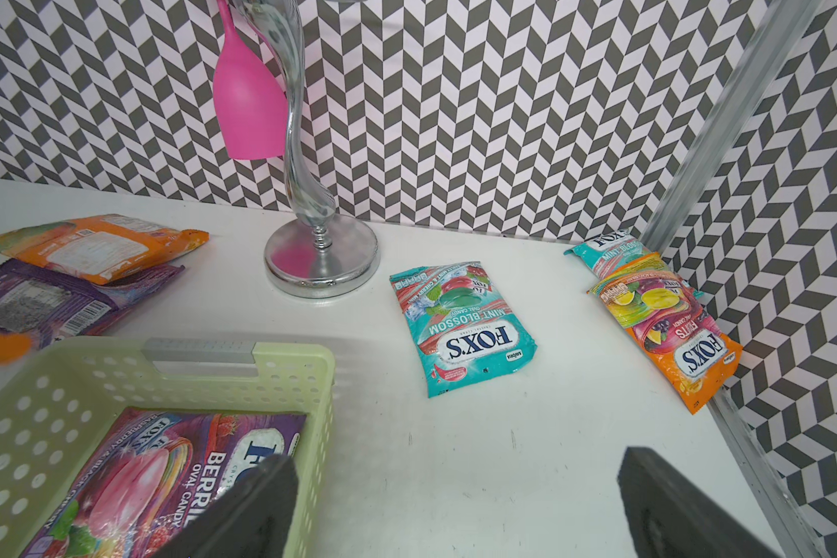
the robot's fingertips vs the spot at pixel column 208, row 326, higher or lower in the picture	lower
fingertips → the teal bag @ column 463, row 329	30.8 centimetres
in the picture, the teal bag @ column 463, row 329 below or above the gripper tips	above
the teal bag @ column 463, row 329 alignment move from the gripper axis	right: 3.1 centimetres, down: 15.3 centimetres
